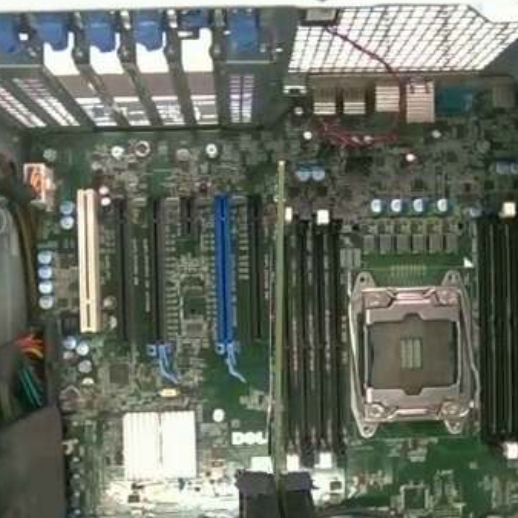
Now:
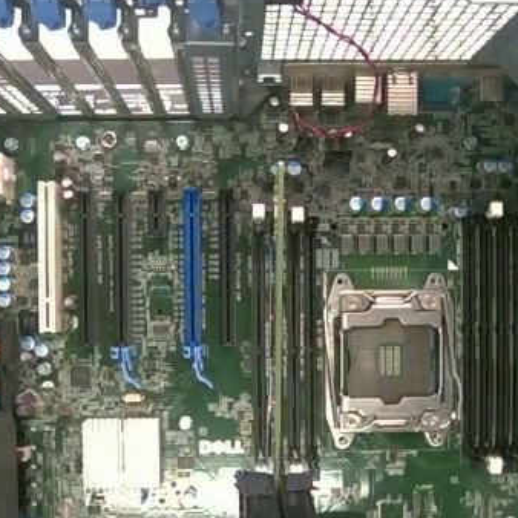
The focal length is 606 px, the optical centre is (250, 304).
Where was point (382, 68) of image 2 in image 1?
[401, 78]
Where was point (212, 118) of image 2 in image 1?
[239, 127]
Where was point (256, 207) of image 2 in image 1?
[283, 211]
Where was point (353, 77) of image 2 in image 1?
[373, 87]
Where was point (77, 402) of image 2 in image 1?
[116, 397]
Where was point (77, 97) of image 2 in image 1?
[114, 109]
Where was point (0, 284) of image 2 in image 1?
[43, 287]
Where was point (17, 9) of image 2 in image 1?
[71, 34]
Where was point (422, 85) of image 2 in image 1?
[438, 93]
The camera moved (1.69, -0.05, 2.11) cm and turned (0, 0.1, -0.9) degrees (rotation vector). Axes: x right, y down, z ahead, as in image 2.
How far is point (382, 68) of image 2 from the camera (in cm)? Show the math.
Match in image 1: (401, 78)
Lens distortion: small
Corrected for the turn = (401, 78) rotated by (0, -0.1, 0.9) degrees = (403, 80)
Parallax in x = 403 - 382 = 21 px
Pixels from centre = 403 - 250 = 153 px
Depth = (focal length * move right - pixels from centre * move ahead) / parallax = (606 * 1.69 - 153 * 2.11) / 21 = (1024.14 - 322.83) / 21 = 701.31 / 21 = 33.4 cm
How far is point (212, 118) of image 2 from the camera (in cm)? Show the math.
Match in image 1: (239, 127)
Lens distortion: small
Corrected for the turn = (239, 127) rotated by (0, -0.1, 0.9) degrees = (241, 127)
Parallax in x = 241 - 212 = 29 px
Pixels from centre = 241 - 250 = -9 px
Depth = (focal length * move right - pixels from centre * move ahead) / parallax = (606 * 1.69 - (-9) * 2.11) / 29 = (1024.14 - (-18.99)) / 29 = 1043.13 / 29 = 36.0 cm
